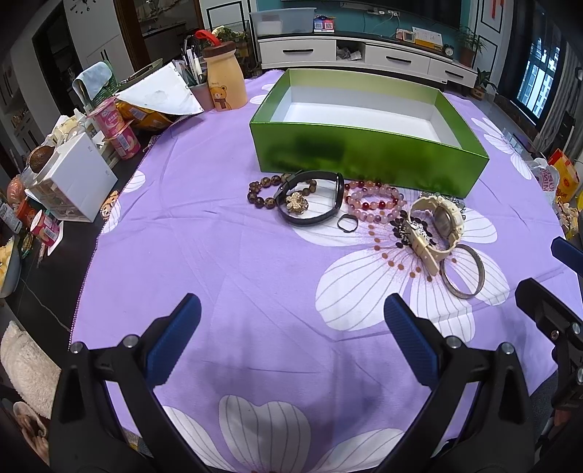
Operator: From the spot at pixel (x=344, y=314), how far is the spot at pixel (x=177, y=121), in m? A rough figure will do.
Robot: approx 0.45 meters
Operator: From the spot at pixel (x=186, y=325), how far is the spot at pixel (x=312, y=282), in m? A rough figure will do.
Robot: approx 0.12 meters
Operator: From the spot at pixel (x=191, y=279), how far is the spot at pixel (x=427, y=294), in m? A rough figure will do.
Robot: approx 0.23 meters
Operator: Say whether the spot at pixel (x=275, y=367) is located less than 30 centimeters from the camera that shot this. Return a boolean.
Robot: true
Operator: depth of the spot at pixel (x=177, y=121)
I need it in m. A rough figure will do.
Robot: Roughly 0.37 meters.
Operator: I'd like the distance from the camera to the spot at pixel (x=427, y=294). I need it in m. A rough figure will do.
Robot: The camera is 0.18 meters from the spot at pixel (x=427, y=294).
